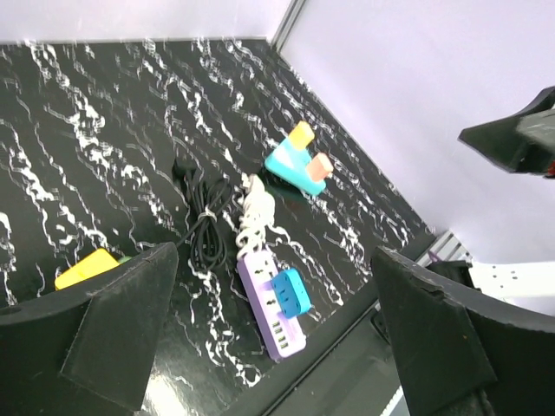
Ignoring sideways offset, the purple power strip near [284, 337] is ahead of the fingertips along the gripper's axis by 4 in.
Aligning the TCP with the blue plug near [288, 285] requires a shift to the right.
Measured from the fingertips, the yellow cube near [99, 262] is 12 in away.
Measured along the approach axis, the fingertips are short of the blue plug near [288, 285] by 6 in.
